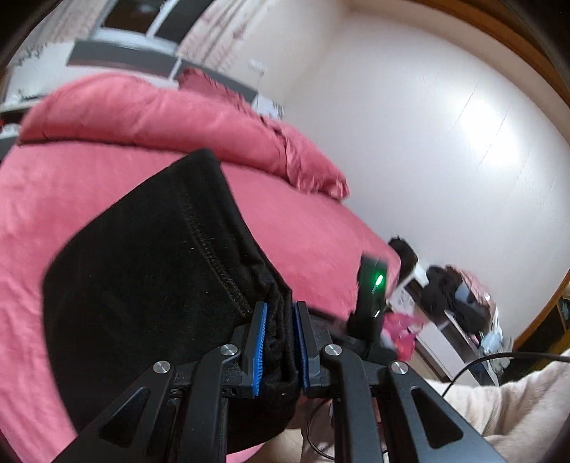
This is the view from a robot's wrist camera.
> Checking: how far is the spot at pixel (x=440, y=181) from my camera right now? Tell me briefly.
1.41 m from the camera.
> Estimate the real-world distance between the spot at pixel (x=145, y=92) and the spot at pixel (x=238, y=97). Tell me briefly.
Looks like 1.48 m.
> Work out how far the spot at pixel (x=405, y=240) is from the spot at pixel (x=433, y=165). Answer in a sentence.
That's roughly 0.72 m.
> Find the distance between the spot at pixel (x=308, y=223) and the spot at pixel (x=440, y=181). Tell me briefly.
Roughly 1.48 m in a straight line.
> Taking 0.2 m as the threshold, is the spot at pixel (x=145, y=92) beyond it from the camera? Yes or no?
yes
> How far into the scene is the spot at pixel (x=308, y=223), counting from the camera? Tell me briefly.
0.78 m from the camera.
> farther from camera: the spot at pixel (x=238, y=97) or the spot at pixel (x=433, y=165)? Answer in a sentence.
The spot at pixel (x=238, y=97) is further.
